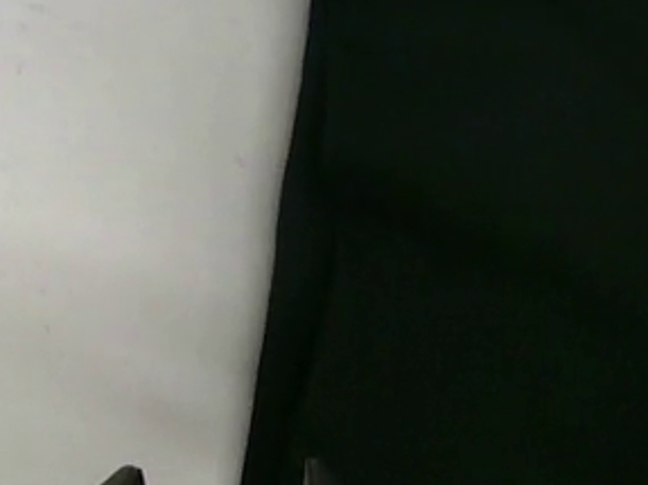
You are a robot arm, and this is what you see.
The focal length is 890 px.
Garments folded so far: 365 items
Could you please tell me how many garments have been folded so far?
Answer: 365 items
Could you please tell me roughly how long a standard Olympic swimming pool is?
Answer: 50 metres
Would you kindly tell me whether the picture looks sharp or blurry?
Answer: Rather blurry
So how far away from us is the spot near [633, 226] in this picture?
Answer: Depth: 21.8 cm.
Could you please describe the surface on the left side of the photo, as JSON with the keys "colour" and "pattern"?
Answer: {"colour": "white", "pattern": "mostly plain"}
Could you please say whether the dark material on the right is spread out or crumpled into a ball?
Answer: Spread out
